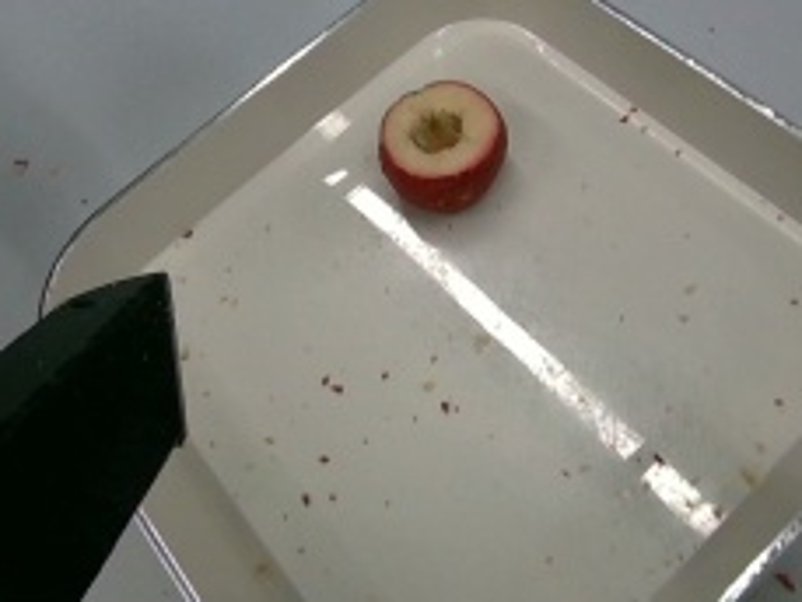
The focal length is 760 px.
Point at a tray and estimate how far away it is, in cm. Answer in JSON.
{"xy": [527, 390], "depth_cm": 16.0}
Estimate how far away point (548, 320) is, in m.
0.17
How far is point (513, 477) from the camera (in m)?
0.15
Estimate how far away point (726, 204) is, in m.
0.17
